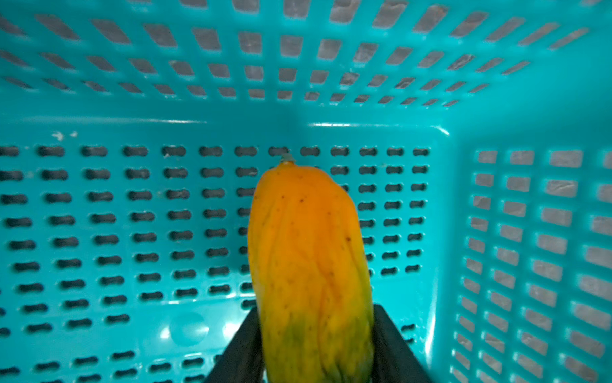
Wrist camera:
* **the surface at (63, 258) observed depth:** 10 cm
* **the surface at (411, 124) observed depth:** 11 cm
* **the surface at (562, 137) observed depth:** 8 cm
